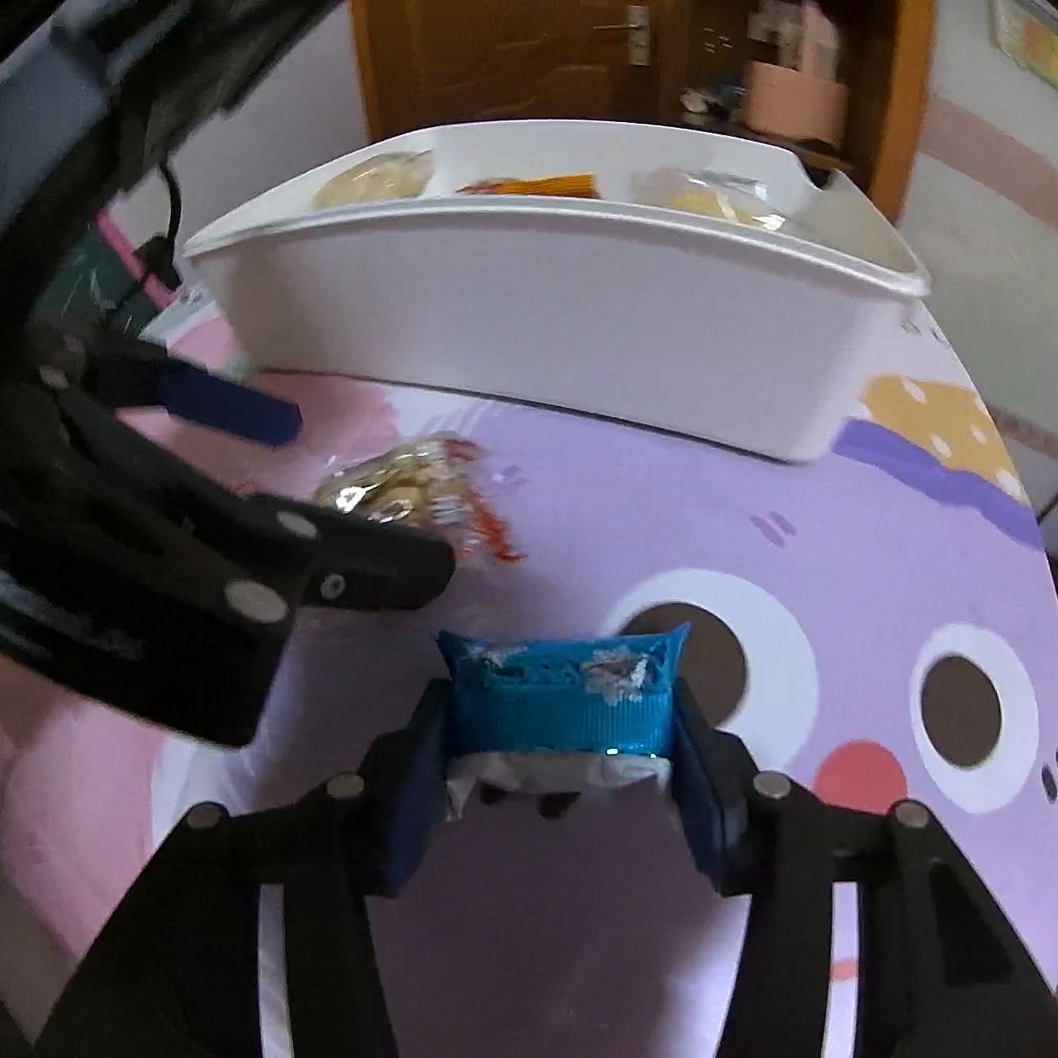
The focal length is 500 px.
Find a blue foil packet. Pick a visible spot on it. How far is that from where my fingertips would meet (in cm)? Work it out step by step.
Where the fingertips would meet: at (559, 697), depth ≈ 12.9 cm
Blue foil packet: at (543, 696), depth ≈ 9.9 cm
Ahead = object depth - fingertip depth = 9.9 - 12.9 = -3.0 cm
Right of the fingertips ≈ -0.4 cm
Down from the fingertips ≈ -0.9 cm
Distance = sqrt(ahead^2 + right^2 + down^2) = sqrt((-3.0)^2 + (-0.4)^2 + (-0.9)^2) = 3.2 cm
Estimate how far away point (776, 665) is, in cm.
13.1
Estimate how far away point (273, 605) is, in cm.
5.8
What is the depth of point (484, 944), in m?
0.09
